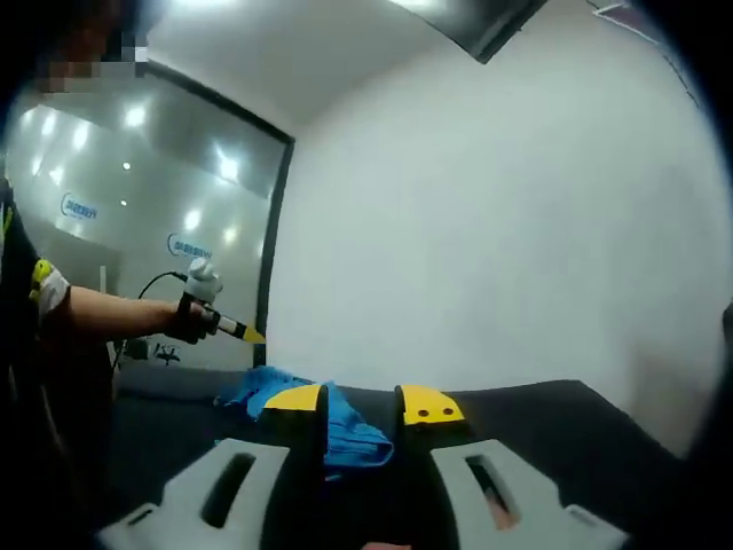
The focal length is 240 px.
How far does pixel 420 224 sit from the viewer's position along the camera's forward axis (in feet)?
2.49

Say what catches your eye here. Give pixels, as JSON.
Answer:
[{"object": "cloth", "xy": [273, 387]}]

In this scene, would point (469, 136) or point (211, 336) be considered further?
point (211, 336)

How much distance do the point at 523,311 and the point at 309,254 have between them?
0.88 m

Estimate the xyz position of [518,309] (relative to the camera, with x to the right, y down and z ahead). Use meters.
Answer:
(0.388, 0.090, 0.521)

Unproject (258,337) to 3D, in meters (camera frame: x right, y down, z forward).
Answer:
(-0.203, 0.121, 0.421)

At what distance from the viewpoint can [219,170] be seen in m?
1.09

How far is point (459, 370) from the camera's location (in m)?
0.58

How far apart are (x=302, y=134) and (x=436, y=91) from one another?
101.7 cm

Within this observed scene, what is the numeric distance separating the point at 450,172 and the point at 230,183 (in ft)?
3.72

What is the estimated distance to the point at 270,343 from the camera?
1115 mm

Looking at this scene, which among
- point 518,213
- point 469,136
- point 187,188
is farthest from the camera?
point 187,188

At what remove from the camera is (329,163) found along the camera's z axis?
3.847 ft

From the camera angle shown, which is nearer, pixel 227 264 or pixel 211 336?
pixel 211 336

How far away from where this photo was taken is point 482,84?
702mm

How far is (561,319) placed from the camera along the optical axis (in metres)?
0.44

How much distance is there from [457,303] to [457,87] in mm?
931

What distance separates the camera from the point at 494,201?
2.024ft
